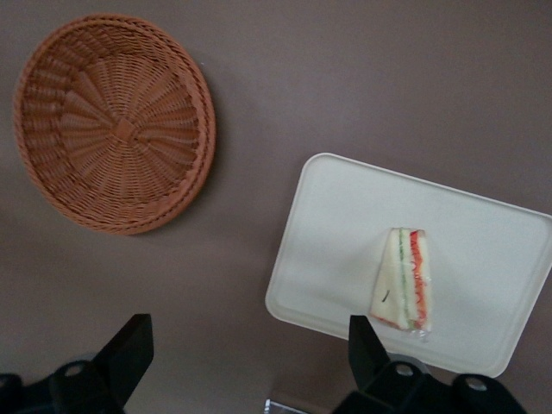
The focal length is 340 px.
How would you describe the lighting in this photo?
Dim and fairly even
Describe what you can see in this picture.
A round woven basket, which is empty, sits on a plain grey surface. Nearby is a white rectangular tray with a wrapped sandwich wedge on it. Black gripper fingers reach in from the bottom edge.
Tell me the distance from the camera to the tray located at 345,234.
approximately 49.7 cm
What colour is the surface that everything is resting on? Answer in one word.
Grey
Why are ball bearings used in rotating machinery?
They reduce friction between moving parts so that they turn more smoothly.
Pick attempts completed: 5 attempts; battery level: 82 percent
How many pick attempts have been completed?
5 attempts
